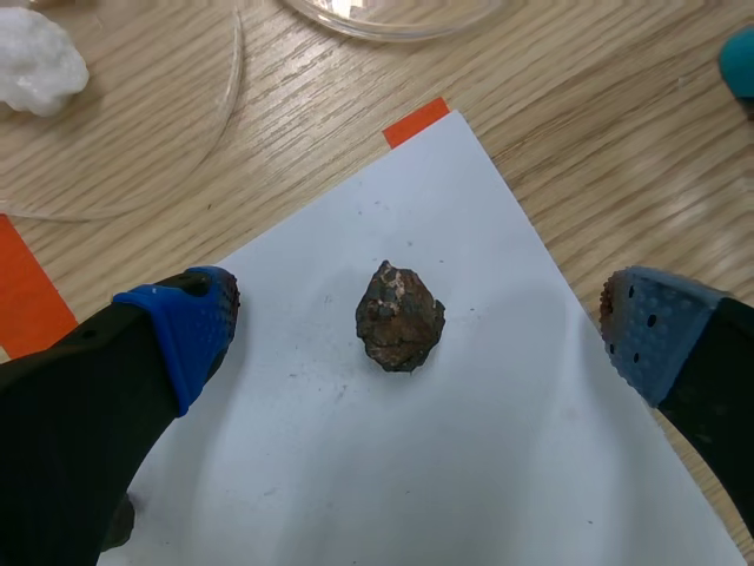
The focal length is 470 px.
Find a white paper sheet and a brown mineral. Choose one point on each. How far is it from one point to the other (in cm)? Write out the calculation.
White paper sheet: at (514, 453), depth ≈ 12.8 cm
Brown mineral: at (398, 315), depth ≈ 10.5 cm
Gap across the image ≈ 5.1 cm
Depth gap = 12.8 − 10.5 = 2.3 cm
Total distance = √(gap across the image² + depth gap²) = √(5.1² + 2.3²) = 5.6 cm
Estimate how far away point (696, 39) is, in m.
0.131
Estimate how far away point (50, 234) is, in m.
0.122
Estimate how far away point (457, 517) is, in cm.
12.7
